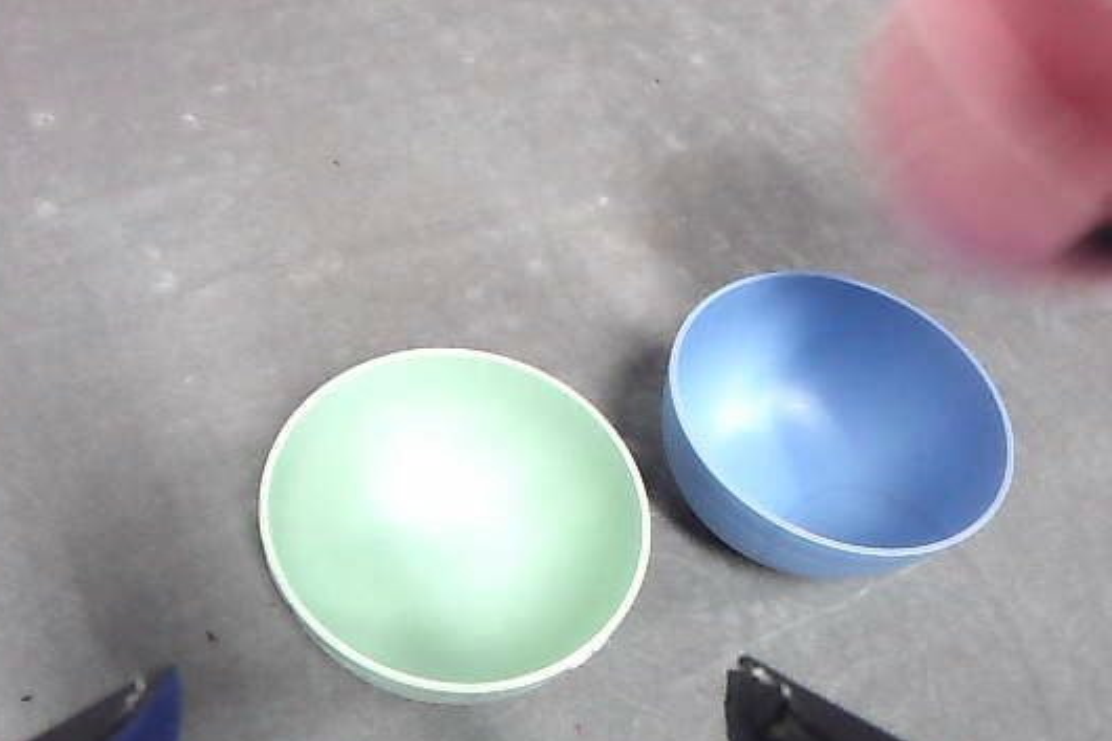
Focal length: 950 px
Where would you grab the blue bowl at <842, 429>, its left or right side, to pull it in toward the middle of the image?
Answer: Left.
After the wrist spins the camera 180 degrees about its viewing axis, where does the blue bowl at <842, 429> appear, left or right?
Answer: Left.
